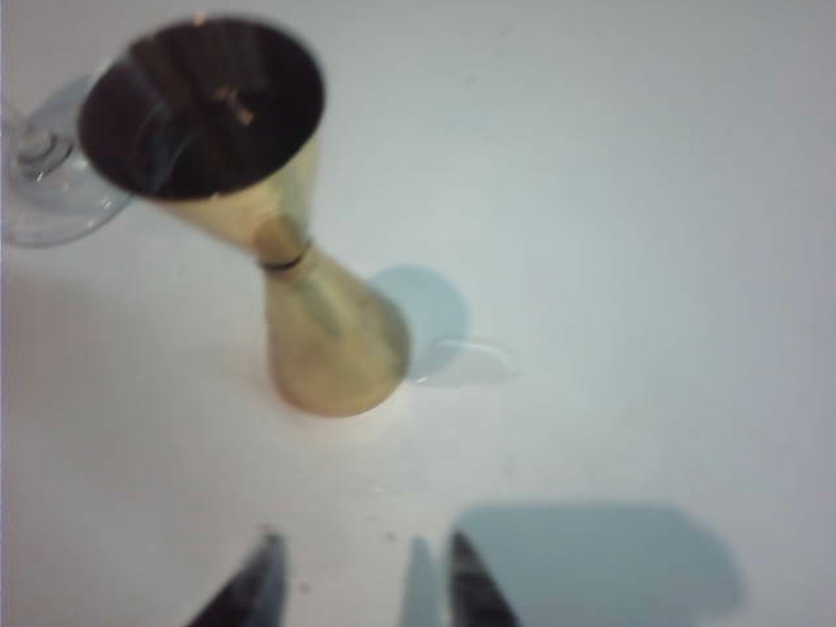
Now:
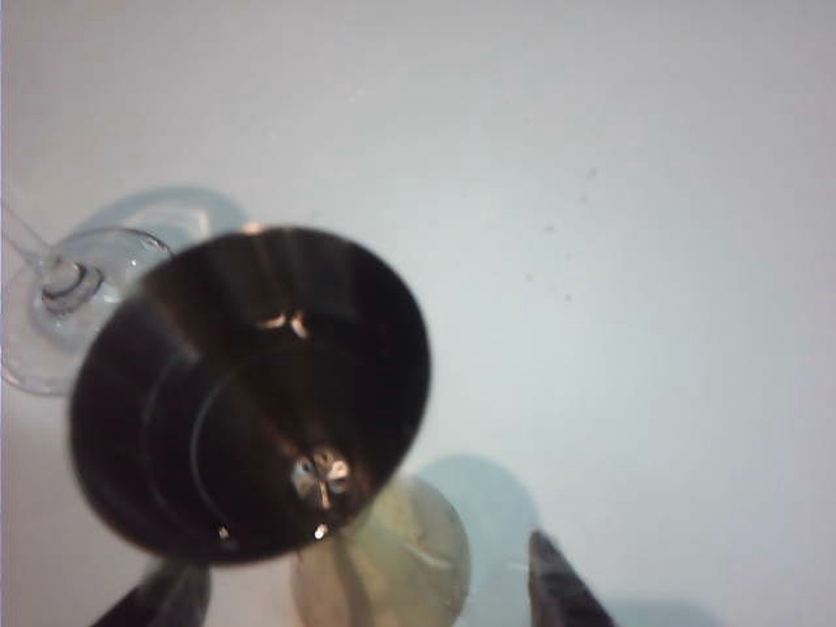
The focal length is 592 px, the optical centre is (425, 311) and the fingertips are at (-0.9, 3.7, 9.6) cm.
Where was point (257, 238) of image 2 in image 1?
[203, 29]
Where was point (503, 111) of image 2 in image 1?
out of view
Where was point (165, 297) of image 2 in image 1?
[144, 63]
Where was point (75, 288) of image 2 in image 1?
[48, 153]
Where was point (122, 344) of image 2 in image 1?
[113, 94]
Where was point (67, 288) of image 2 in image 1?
[40, 153]
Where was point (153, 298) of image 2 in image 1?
[135, 63]
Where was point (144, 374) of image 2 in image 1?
[130, 124]
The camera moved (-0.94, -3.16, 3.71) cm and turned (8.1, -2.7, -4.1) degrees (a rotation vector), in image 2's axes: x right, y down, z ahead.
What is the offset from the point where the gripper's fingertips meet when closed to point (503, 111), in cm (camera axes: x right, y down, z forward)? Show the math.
In image 1: out of view, so can't triangulate
Depth ≈ 27.2 cm
Right of the camera = (x - centre x) · depth / focal length = (503 - 425) · 27.2 / 592 = 3.6 cm
Down from the camera = (y - centre y) · depth / focal length = (111 - 311) · 27.2 / 592 = -9.2 cm
From the fingertips = (right, down, depth) - fingertips = (3.6, -9.2, 27.2) - (-0.9, 3.7, 9.6) = (4.5, -12.9, 17.6) cm
Between the fingers? no
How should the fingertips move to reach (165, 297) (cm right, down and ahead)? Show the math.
In image 1: (144, 63)
Lens distortion: small
With the camera's turn undone = (144, 63) rotated by (-8.1, 2.7, 4.1) degrees = (204, 143)
Disparity in y = 143 - 297 = -154 px
Pixels from centre = 143 - 311 = -168 px
Depth = (focal length · move down - pixels from centre · move ahead) / disparity = (592 · (-3.16) - (-168) · 3.71) / (-154) = (-1870.72 - (-623.28)) / (-154) = -1247.44 / (-154) = 8.1 cm
Right of the camera = (x - centre x) · depth / focal length = (165 - 425) · 8.1 / 592 = -3.6 cm
Down from the camera = (y - centre y) · depth / focal length = (297 - 311) · 8.1 / 592 = -0.2 cm
From the fingertips = (right, down, depth) - fingertips = (-3.6, -0.2, 8.1) - (-0.9, 3.7, 9.6) = (-2.7, -3.9, -1.5) cm
Between the fingers? no
